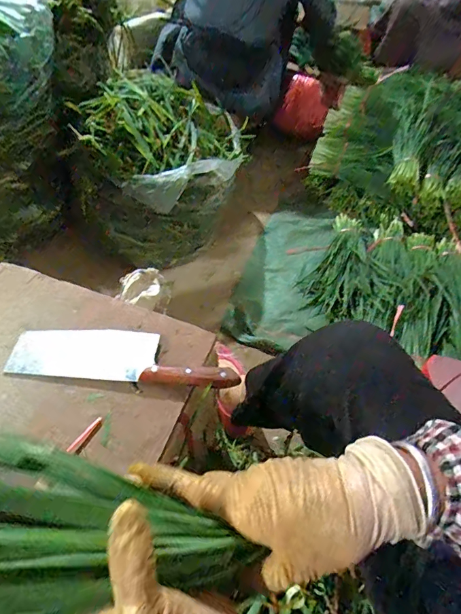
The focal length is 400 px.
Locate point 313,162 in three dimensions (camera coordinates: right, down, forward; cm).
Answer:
(30.4, -52.7, 145.5)

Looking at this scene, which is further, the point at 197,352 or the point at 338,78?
the point at 338,78

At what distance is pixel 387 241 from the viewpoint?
51.31 inches

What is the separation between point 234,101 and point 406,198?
2.329 ft

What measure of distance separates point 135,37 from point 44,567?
60.16 inches

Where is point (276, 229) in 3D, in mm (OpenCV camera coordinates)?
(155, -260, 1345)

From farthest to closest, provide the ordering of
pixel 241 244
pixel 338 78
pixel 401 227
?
pixel 338 78 → pixel 401 227 → pixel 241 244

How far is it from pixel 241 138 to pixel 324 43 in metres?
0.652

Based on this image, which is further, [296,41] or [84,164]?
[296,41]

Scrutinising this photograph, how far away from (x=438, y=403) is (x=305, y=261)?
0.822 metres

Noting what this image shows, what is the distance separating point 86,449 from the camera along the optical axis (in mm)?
429

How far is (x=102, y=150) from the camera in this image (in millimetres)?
959

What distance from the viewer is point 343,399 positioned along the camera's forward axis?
509 mm

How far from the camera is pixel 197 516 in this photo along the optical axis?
25.8cm

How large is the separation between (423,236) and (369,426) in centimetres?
106.4

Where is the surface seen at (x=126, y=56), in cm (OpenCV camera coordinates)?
(-34.6, -83.0, 132.2)

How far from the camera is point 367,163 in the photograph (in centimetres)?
144.7

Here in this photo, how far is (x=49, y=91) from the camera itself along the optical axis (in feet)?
3.123

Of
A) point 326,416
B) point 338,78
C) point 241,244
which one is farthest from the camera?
point 338,78

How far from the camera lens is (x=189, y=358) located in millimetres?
540

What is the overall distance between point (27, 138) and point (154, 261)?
16.62 inches

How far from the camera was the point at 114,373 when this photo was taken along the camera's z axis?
49.5 cm

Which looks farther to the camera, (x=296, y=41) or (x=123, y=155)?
(x=296, y=41)
